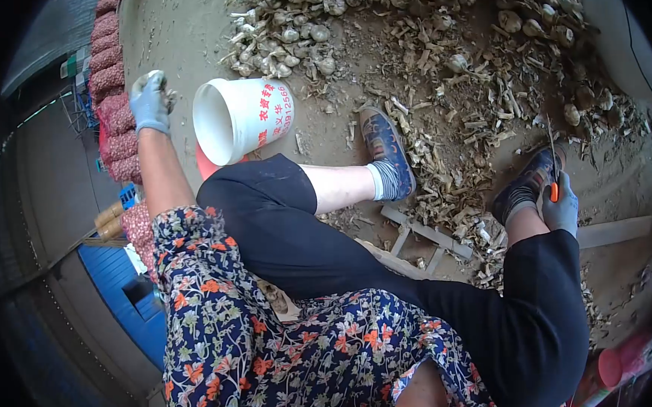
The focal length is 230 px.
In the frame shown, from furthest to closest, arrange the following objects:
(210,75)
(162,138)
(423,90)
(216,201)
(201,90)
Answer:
1. (210,75)
2. (201,90)
3. (423,90)
4. (216,201)
5. (162,138)

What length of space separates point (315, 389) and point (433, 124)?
527mm

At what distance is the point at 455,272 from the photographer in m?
0.593

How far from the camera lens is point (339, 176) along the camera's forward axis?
0.447 metres

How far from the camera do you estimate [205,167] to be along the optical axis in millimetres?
973

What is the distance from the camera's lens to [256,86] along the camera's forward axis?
56.1 centimetres

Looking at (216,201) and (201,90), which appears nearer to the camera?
(216,201)

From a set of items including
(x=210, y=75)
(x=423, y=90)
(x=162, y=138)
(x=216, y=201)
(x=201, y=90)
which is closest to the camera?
(x=162, y=138)

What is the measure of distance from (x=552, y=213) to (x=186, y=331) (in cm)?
51.4

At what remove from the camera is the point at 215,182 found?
1.194ft

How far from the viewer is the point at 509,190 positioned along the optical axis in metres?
0.370

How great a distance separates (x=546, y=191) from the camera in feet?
0.871

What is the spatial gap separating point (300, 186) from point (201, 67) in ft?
3.119

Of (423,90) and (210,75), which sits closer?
(423,90)

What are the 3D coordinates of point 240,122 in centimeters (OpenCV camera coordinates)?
(-21.2, -20.2, 52.3)

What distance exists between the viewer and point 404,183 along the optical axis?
51.6cm

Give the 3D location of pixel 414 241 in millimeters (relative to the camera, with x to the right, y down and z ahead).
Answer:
(253, 109, 628)

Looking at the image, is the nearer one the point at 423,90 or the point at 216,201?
the point at 216,201

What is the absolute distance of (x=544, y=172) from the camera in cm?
30.7

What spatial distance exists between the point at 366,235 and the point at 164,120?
24.82 inches

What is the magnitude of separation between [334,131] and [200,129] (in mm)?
430

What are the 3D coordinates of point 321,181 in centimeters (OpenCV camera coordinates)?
(-0.8, -4.1, 42.4)

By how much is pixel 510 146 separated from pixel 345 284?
0.455 m
